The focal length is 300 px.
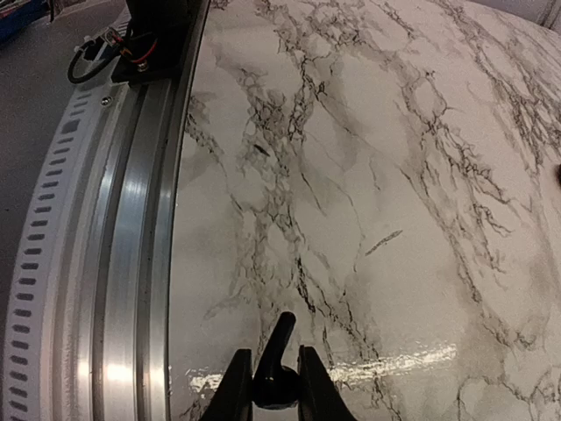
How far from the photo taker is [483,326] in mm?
138

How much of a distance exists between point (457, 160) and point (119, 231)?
23.9cm

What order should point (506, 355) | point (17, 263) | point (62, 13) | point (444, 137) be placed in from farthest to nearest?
point (62, 13) → point (444, 137) → point (17, 263) → point (506, 355)

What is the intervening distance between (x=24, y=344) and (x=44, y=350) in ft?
0.063

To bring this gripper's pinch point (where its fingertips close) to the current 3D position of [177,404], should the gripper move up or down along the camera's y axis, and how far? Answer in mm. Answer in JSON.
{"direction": "down", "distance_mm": 46}

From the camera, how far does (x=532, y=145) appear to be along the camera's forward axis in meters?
0.205

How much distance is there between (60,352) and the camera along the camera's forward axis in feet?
0.443

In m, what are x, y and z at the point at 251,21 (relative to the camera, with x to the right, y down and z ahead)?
(-0.024, -0.202, 0.285)

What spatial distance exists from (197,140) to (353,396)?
184mm

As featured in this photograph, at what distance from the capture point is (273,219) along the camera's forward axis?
173 mm

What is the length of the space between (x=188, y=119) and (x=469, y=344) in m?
0.238

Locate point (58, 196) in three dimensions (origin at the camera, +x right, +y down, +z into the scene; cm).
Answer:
(-15.9, -0.9, 18.5)

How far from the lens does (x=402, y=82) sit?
0.234m

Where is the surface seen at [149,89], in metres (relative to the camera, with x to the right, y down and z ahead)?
(-0.108, -0.103, 0.235)

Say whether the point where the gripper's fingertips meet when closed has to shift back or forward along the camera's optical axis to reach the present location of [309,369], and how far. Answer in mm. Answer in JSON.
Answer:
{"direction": "back", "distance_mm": 17}

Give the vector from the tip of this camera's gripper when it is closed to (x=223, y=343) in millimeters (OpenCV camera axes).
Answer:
(-26, 16, 47)

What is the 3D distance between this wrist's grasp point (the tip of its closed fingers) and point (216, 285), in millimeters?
70

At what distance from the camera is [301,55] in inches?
9.86

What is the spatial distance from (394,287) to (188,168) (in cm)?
14.4

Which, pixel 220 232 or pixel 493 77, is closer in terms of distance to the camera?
pixel 220 232

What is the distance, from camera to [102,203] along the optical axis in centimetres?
18.2

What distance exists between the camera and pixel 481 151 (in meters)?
0.199

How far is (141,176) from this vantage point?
19.1 cm

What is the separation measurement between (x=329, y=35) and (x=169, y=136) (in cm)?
19.0

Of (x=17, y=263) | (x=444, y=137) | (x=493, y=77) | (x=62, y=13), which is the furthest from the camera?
(x=62, y=13)

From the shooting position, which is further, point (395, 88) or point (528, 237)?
point (395, 88)

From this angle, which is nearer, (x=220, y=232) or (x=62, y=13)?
(x=220, y=232)
